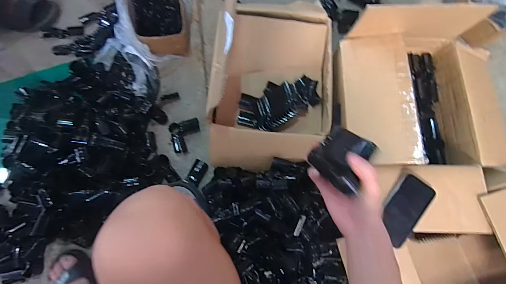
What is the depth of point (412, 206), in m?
0.585
